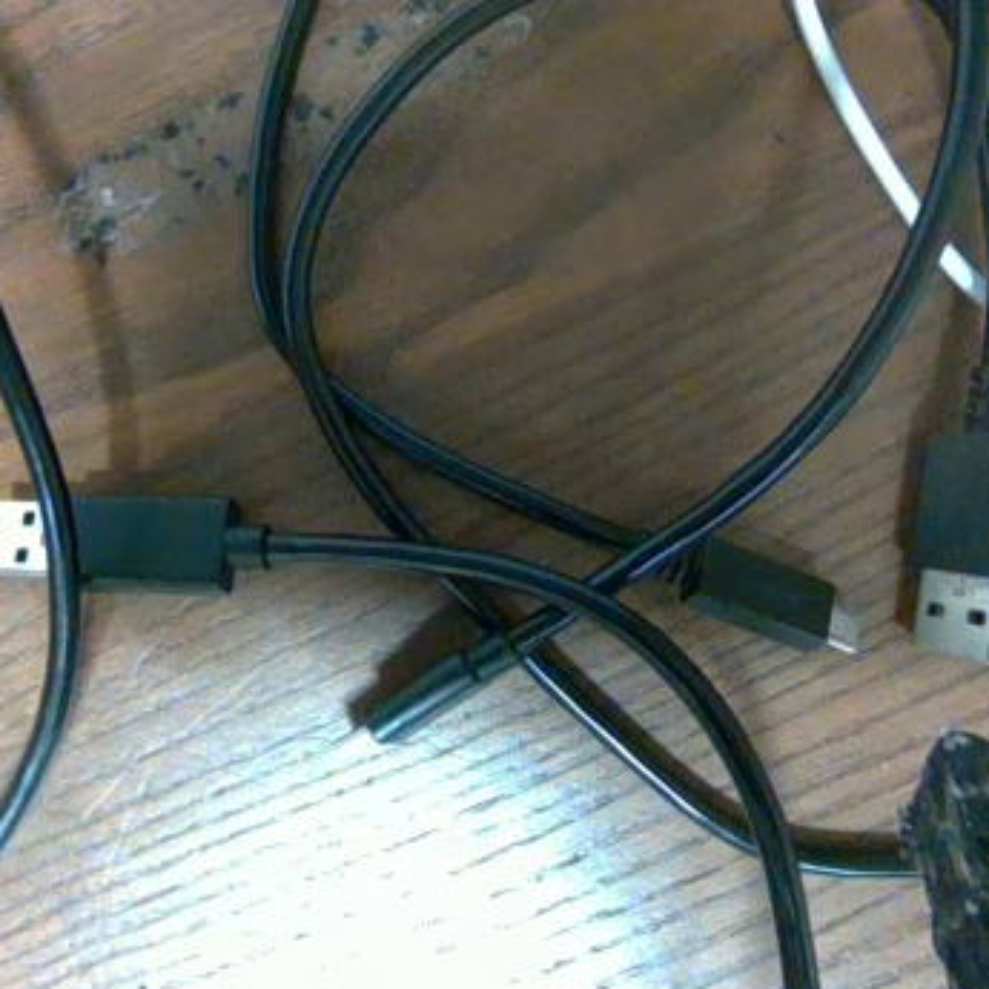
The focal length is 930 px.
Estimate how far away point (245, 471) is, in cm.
15.0
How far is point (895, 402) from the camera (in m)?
0.142
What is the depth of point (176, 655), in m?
0.151
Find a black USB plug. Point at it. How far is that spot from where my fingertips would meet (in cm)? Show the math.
Where the fingertips would meet: pixel (424, 854), depth ≈ 9.5 cm
Black USB plug: pixel (987, 462), depth ≈ 13.3 cm
Ahead = object depth - fingertip depth = 13.3 - 9.5 = 3.8 cm
Right of the fingertips ≈ 8.1 cm
Down from the fingertips ≈ -4.2 cm
Distance = √(ahead² + right² + down²) = √(3.8² + 8.1² + (-4.2)²) = 9.9 cm
